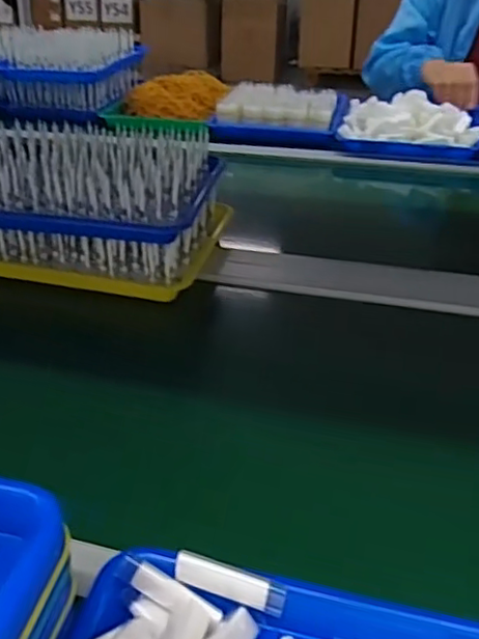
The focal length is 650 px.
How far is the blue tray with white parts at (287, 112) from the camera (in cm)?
130.5
